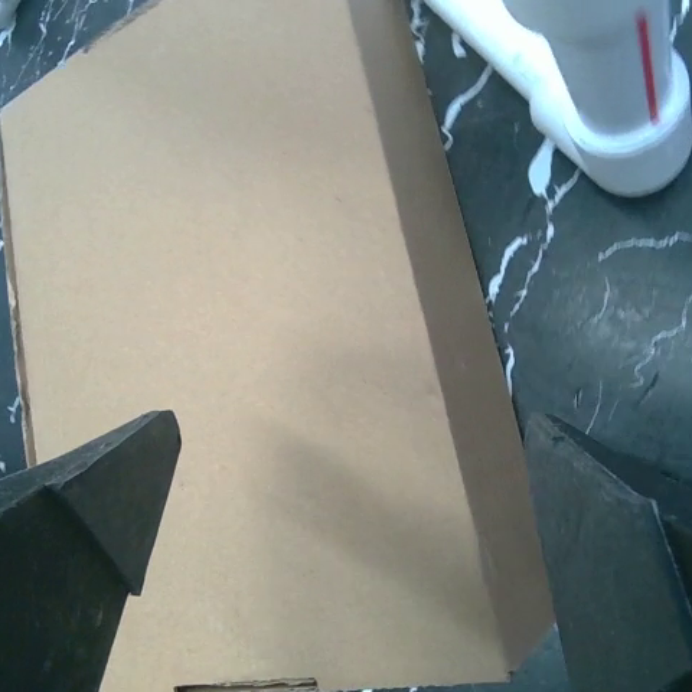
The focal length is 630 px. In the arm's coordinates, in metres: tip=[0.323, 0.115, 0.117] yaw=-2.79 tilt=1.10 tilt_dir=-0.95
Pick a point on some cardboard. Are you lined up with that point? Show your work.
Cardboard: pixel (244, 280)
Going straight down, the gripper lands at: (408, 430)
Error right in the picture ≈ -0.059 m
Error up in the picture ≈ 0.052 m
Picture right, in the arm's axes = (cos(yaw), sin(yaw)) = (cos(-2.79), sin(-2.79)) = (-0.939, -0.344)
Picture up, in the arm's axes = (-sin(yaw), cos(yaw)) = (0.344, -0.939)
Move = error right × picture right + error up × picture up = -0.059 × (-0.939, -0.344) + 0.052 × (0.344, -0.939) = (0.073, -0.029) m
Goal = tip + move = (0.323, 0.115) + (0.073, -0.029) = (0.396, 0.086) m
Length of the move = √(0.073² + (-0.029)²) = 0.079 m
Lined up (within 0.02 m)? 0.079 ≥ 0.02, so no
